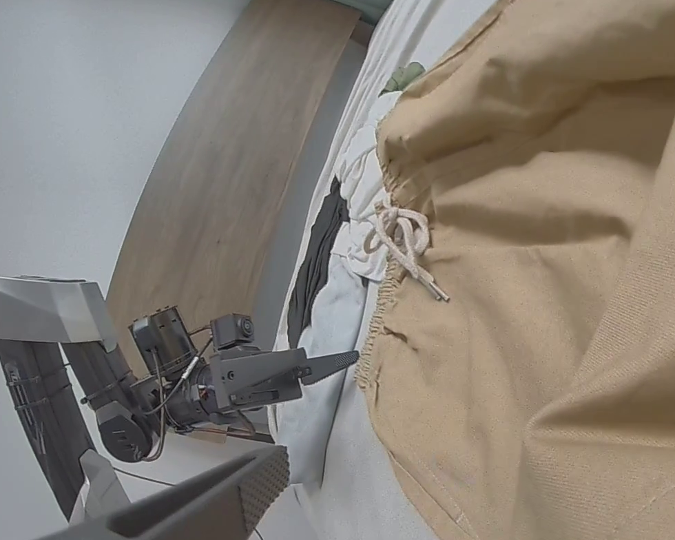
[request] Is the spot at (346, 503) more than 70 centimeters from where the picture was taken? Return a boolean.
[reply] False
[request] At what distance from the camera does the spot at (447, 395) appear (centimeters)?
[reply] 20.5 centimeters or so.
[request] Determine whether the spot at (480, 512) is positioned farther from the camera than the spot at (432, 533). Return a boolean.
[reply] False
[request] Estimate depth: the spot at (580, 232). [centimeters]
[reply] It's about 11.5 centimeters away.
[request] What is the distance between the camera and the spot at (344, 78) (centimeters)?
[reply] It's about 120.6 centimeters away.
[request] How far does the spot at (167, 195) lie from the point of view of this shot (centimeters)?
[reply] I'd say 99.8 centimeters.
